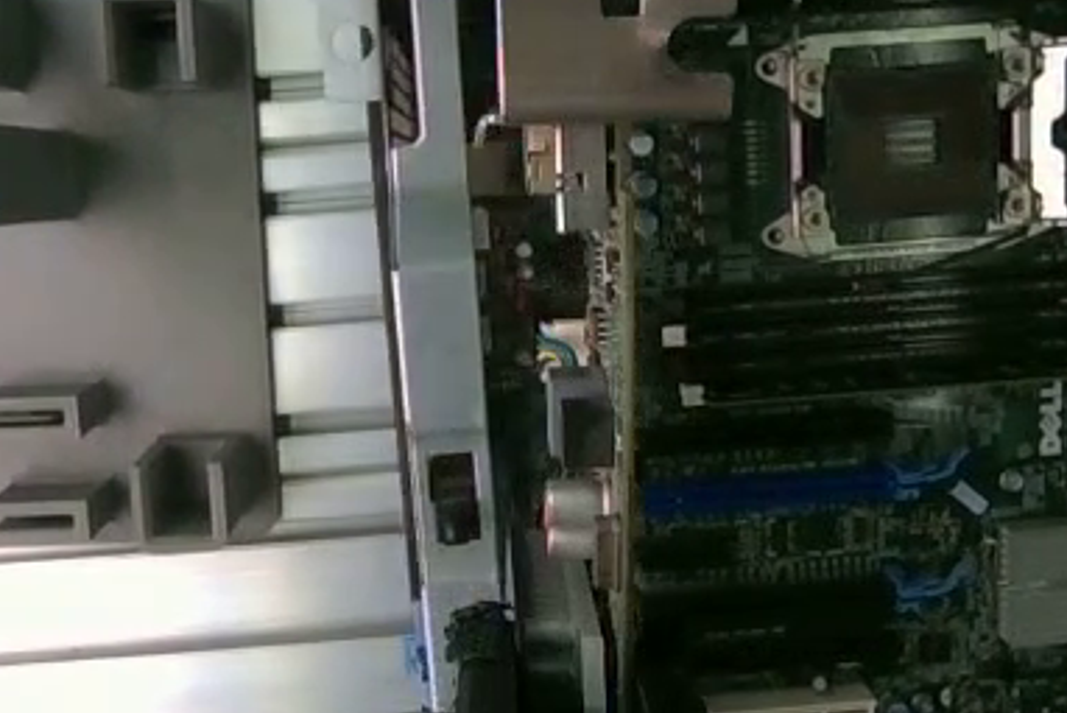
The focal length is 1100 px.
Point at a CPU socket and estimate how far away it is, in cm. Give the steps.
Pixel: (911, 121)
Edge pixels: (791, 143), (1028, 134)
Size in pixels = sqrt((1028 - 791)^2 + (143 - 134)^2) = 237 px
Actual size: about 7.9 cm
Distance = focal length * actual size / size in pixels = 1100 * 7.9 / 237 = 36.7 cm
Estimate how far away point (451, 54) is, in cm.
23.3
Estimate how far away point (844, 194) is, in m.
0.37
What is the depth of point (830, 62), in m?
0.36
